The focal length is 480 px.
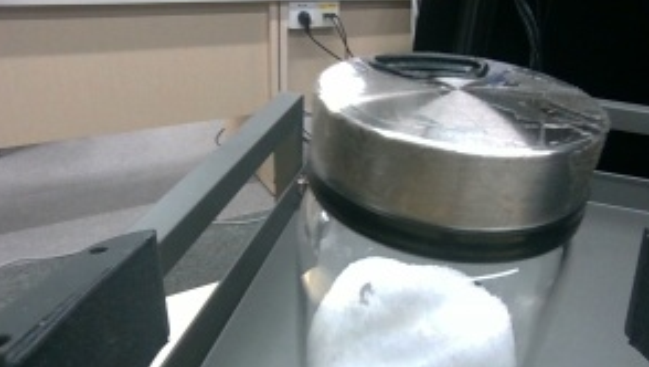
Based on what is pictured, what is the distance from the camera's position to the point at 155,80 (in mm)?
1496

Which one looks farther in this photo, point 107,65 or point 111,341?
point 107,65

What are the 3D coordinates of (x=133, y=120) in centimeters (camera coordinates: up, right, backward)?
(19.1, -58.1, -151.7)

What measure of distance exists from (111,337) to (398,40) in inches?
71.42

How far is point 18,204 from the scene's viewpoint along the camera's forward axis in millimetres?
1718

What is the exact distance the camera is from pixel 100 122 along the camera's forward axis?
147.5 cm

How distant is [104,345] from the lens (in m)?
0.070

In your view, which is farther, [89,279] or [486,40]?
[486,40]

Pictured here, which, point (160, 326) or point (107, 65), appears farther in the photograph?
point (107, 65)

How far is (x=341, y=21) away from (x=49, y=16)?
2.781 ft

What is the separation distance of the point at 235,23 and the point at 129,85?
36.8 cm

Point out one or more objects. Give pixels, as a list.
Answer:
- glass jar (418, 308)

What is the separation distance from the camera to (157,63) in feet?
4.850

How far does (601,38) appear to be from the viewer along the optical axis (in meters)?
1.032

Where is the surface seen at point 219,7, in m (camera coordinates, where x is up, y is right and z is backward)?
(0.525, -0.311, -1.486)

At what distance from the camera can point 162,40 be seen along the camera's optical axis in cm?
145.7

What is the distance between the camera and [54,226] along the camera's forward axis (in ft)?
5.297

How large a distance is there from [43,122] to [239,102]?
570mm
